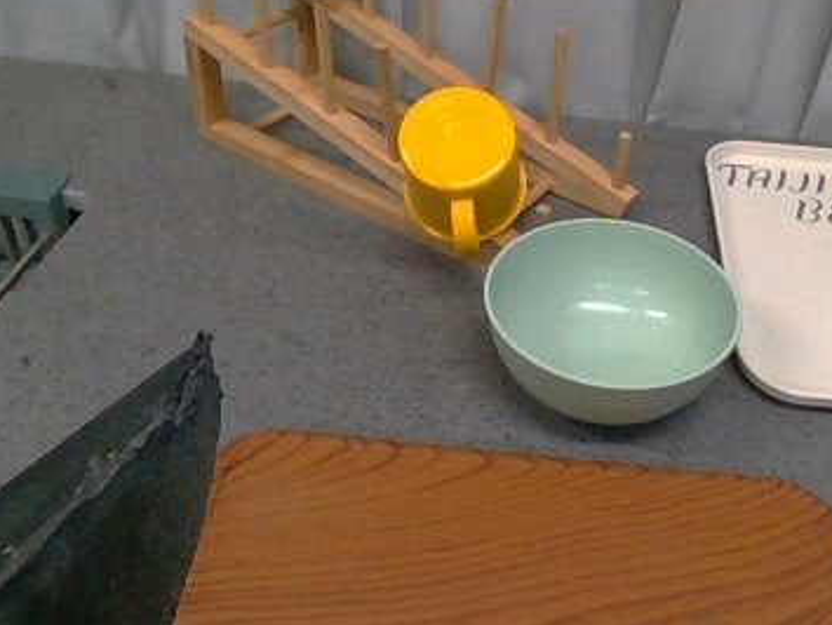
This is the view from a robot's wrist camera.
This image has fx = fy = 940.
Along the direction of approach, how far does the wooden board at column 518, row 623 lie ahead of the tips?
About 7 inches
